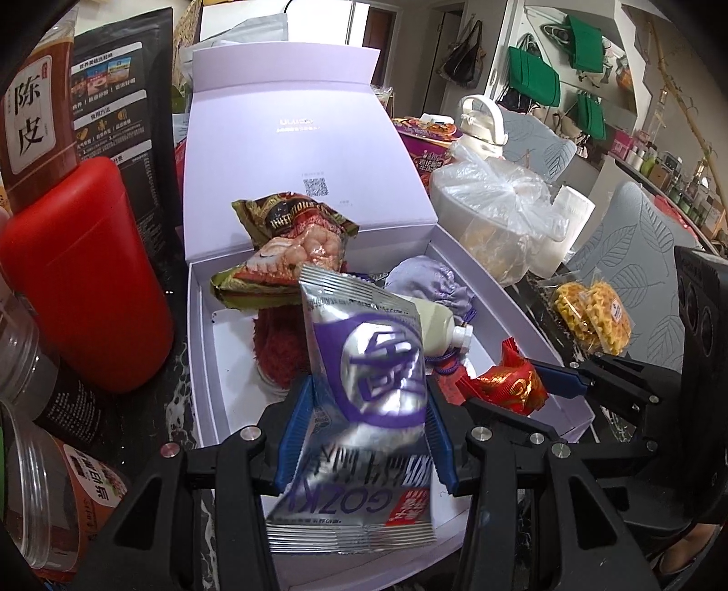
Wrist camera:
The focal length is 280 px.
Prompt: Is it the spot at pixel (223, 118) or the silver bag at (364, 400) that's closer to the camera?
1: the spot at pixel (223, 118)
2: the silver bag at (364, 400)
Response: 2

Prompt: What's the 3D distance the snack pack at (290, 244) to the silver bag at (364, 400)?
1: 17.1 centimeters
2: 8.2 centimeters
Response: 2

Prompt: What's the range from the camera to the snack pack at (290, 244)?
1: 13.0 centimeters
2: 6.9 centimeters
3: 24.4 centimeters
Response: 1

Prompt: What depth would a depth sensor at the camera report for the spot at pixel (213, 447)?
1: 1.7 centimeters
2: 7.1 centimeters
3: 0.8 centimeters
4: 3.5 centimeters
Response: 2

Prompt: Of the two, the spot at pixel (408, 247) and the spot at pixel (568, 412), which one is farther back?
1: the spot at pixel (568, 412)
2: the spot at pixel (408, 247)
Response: 2

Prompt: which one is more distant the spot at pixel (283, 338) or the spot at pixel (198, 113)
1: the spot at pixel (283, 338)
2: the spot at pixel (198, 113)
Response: 2

